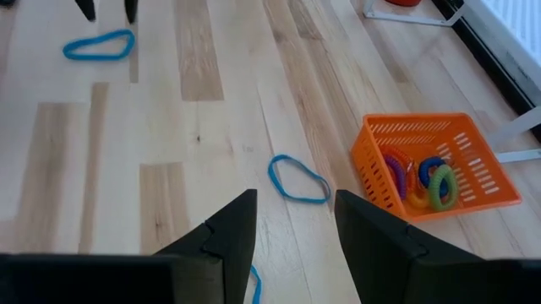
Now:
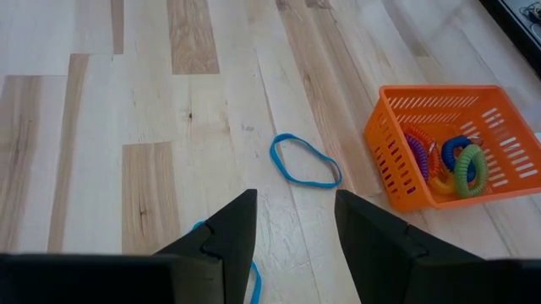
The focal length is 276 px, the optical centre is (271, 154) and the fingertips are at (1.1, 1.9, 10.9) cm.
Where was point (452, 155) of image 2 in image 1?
[427, 174]
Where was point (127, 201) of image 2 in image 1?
[144, 215]
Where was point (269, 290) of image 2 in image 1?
[267, 294]
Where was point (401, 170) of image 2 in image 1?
[382, 187]
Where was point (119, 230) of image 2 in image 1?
[138, 240]
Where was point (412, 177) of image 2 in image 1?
[390, 194]
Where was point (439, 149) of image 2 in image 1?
[416, 168]
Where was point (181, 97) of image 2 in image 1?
[190, 121]
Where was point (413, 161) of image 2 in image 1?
[391, 180]
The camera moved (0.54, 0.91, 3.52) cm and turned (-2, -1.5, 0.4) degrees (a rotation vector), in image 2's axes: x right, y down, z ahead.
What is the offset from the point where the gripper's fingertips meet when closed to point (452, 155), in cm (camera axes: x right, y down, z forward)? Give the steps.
Same point in image 1: (427, 174)
Lens distortion: small
Without the rotation = (427, 174) rotated by (2, 1.5, -0.4) degrees = (436, 163)
Shift in x = 436 - 452 = -16 px
Pixels from centre = 436 - 271 = 165 px
Depth = (focal length × move right - pixels from centre × move ahead) / shift = (276 × 0.54 - 165 × 3.52) / (-16) = (149.04 - 580.8) / (-16) = -431.76 / (-16) = 27.0 cm
Right of the camera ≈ 18.0 cm
Down from the camera ≈ 0.1 cm
From the fingertips = (right, down, depth) - fingertips = (18.0, 0.1, 27.0) - (1.1, 1.9, 10.9) = (16.9, -1.8, 16.1) cm
Between the fingers? no
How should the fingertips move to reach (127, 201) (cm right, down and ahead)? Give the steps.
Same point in image 1: (144, 215)
Lens distortion: small
Without the rotation = (144, 215) rotated by (2, 1.5, -0.4) degrees = (154, 205)
Shift in x = 154 - 127 = 27 px
Pixels from centre = 154 - 271 = -117 px
Depth = (focal length × move right - pixels from centre × move ahead) / shift = (276 × 0.54 - (-117) × 3.52) / 27 = (149.04 - (-411.84)) / 27 = 560.88 / 27 = 20.8 cm
Right of the camera = (x - centre x) × depth / focal length = (127 - 271) × 20.8 / 276 = -10.9 cm
Down from the camera = (y - centre y) × depth / focal length = (201 - 154) × 20.8 / 276 = 3.5 cm
From the fingertips = (right, down, depth) - fingertips = (-10.9, 3.5, 20.8) - (1.1, 1.9, 10.9) = (-12.0, 1.6, 9.9) cm
Between the fingers? no
